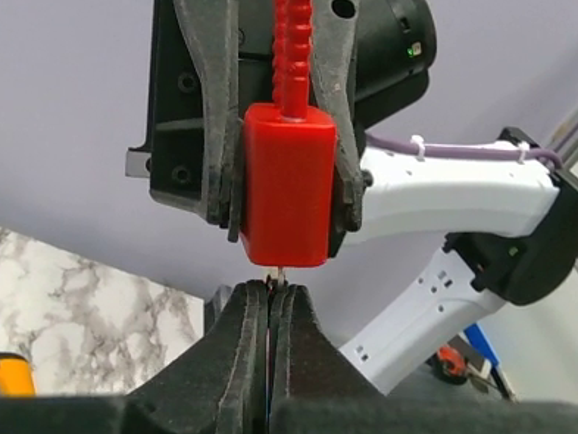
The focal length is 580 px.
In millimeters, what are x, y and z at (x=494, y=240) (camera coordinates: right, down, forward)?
(168, 19, 466)

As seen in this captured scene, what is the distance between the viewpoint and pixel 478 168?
1.305ft

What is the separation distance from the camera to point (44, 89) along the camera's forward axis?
668 mm

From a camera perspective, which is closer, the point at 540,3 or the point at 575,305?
the point at 540,3

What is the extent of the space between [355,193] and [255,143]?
2.5 cm

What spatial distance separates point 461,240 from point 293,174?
0.408 meters

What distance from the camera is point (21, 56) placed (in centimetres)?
64.5

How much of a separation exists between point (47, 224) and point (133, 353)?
0.711ft

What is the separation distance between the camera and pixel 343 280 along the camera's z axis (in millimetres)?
886

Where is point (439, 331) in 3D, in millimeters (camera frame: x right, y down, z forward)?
(133, 102, 508)

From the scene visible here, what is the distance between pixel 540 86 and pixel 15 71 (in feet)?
2.098

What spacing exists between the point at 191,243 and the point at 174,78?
0.636 m

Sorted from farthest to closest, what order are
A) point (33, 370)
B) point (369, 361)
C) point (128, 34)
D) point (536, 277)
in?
point (128, 34), point (33, 370), point (369, 361), point (536, 277)

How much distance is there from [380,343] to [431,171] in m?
0.217

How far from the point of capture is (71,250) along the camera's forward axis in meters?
0.785

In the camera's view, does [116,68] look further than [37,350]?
Yes

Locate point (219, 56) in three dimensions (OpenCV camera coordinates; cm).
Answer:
(-1.8, -4.2, 15.1)

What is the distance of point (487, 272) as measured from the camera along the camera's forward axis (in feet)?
1.555

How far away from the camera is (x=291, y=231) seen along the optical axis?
0.392 ft

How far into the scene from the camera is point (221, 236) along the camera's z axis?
2.669ft

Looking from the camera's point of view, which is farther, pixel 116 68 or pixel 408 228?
pixel 116 68

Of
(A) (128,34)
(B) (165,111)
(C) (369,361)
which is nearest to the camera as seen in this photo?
(B) (165,111)

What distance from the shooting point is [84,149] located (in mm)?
712
